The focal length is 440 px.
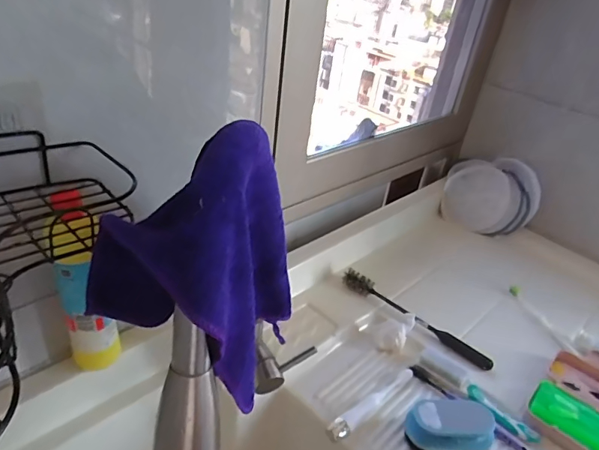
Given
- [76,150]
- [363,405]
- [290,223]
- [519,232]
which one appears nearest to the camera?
[76,150]

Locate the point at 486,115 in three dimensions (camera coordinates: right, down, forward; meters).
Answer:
(0.459, -0.267, 1.094)

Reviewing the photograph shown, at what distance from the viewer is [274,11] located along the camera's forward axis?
548mm

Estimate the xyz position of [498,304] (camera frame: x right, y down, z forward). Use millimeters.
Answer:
(370, 148, 827)

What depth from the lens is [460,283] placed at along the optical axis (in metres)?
0.871

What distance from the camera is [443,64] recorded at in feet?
3.911

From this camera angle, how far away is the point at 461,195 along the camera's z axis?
105.7 centimetres

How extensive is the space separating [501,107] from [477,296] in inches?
19.08

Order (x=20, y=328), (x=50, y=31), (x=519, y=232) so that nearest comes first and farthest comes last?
(x=50, y=31) < (x=20, y=328) < (x=519, y=232)

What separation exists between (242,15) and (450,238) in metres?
0.692

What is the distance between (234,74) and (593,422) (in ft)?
2.252

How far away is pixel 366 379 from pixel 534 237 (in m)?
0.584

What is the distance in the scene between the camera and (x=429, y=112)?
137.1cm

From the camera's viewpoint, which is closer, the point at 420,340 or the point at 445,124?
the point at 420,340

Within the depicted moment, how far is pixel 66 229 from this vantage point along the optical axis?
1.285 ft

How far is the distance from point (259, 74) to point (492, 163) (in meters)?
0.674

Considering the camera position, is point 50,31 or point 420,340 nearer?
point 50,31

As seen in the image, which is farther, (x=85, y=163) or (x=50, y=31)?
(x=85, y=163)

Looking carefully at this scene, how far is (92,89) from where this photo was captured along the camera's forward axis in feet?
1.440

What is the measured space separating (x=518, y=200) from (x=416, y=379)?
1.774ft

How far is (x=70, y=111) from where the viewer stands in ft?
1.411

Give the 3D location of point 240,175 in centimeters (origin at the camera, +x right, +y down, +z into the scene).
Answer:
(-4.1, -3.5, 31.0)

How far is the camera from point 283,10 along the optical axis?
0.550 metres
